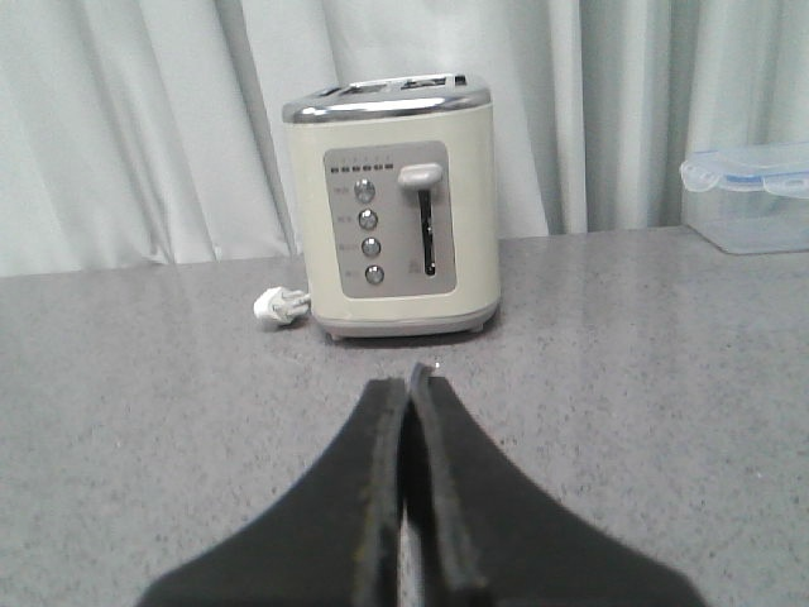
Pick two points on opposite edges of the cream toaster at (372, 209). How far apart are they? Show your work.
Actual size ≈ 13.9 cm
Opposite edges: (300, 216), (495, 198)
Size in pixels = √((495 − 300)² + (216 − 198)²) = 196 px
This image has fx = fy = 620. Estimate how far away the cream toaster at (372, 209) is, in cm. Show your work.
Depth = focal length × actual size / size in pixels = 620 × 13.9 / 196 = 44.0 cm
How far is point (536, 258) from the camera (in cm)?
62.3
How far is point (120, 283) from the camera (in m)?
0.68
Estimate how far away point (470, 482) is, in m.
0.08
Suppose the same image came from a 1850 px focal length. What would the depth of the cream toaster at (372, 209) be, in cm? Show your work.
Depth = focal length × actual size / size in pixels = 1850 × 13.9 / 196 = 131.2 cm
